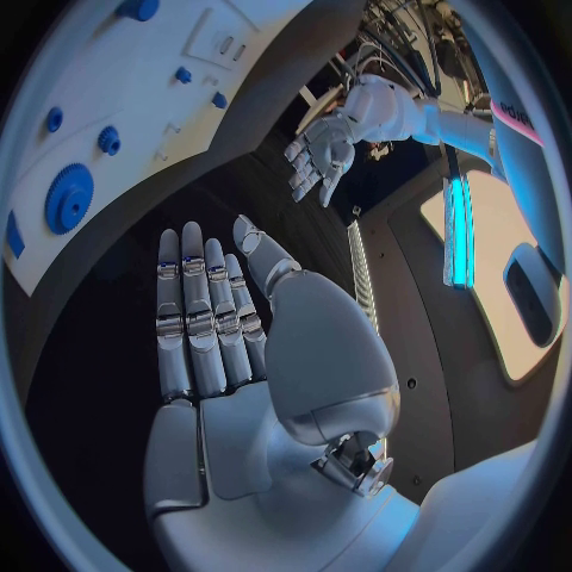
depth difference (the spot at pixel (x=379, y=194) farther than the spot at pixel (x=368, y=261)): 0.52m
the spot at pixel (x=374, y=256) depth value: 2.05m
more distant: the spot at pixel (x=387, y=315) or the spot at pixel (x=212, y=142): the spot at pixel (x=387, y=315)
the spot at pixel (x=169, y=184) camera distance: 0.27m
